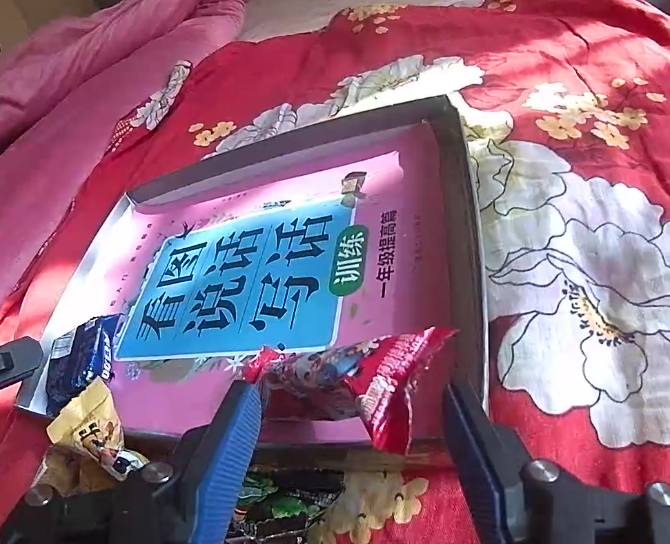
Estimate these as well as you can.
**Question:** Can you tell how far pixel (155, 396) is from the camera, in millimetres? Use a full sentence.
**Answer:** The range from the camera to pixel (155, 396) is 222 millimetres.

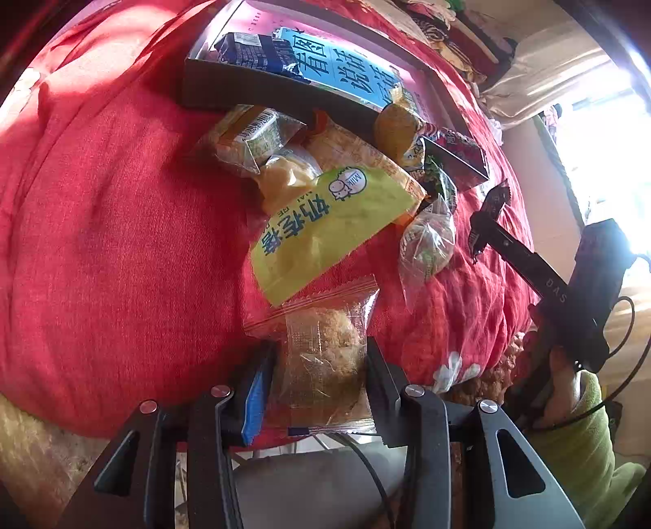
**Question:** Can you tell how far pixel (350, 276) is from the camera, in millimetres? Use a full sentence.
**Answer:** The range from the camera to pixel (350, 276) is 149 millimetres.

